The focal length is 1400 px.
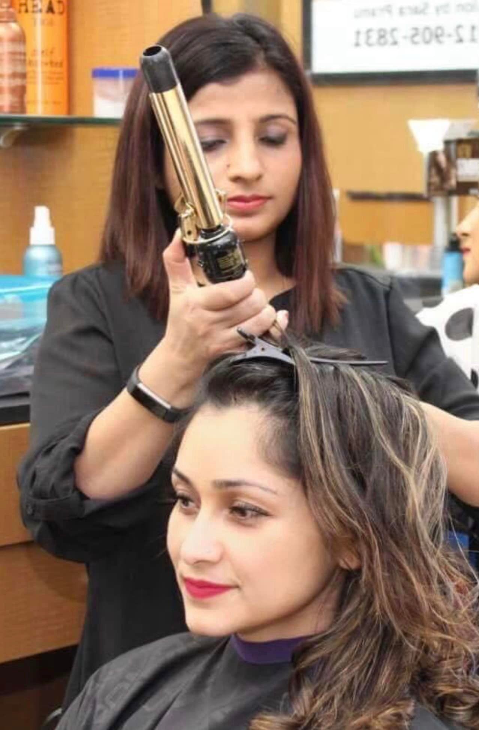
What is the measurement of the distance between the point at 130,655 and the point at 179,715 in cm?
13

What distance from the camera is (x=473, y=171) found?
264cm

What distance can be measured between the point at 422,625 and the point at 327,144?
175 cm

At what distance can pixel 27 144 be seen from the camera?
2.40 metres

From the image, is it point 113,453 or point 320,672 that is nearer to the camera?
point 320,672

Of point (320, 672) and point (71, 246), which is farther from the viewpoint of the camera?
point (71, 246)

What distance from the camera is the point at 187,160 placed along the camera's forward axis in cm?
133

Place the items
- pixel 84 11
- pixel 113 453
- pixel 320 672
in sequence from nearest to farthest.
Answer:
pixel 320 672 < pixel 113 453 < pixel 84 11

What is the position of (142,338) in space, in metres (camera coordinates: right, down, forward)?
(-0.12, -0.03, 1.68)

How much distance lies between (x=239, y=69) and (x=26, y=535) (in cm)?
81

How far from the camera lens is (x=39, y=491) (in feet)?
5.21

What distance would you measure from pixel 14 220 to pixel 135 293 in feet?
2.68

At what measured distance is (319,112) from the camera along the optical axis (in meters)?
2.27

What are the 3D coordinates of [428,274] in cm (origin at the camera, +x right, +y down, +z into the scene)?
(38, -18, 278)

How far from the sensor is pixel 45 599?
214cm

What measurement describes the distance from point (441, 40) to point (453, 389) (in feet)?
3.78

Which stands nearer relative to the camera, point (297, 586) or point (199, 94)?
point (297, 586)

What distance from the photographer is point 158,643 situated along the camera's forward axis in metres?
1.51

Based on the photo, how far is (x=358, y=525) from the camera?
127cm

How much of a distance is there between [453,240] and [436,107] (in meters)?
0.26

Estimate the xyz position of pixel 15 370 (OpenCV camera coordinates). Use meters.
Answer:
(-0.34, 0.01, 2.14)

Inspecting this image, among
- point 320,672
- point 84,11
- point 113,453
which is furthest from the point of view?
point 84,11

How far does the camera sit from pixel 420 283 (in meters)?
2.75
